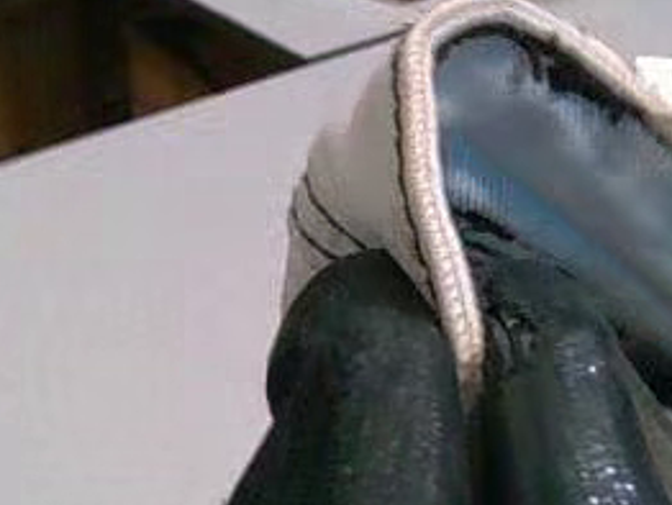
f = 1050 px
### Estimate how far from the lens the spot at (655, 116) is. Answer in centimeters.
roughly 8.9 centimeters

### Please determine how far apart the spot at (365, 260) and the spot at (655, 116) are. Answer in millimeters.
roughly 28 millimeters

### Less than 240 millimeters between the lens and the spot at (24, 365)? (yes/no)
no

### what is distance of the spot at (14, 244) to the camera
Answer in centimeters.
roughly 47.7 centimeters

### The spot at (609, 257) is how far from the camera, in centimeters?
roughly 9.2 centimeters

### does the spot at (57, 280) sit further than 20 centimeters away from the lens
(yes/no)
yes

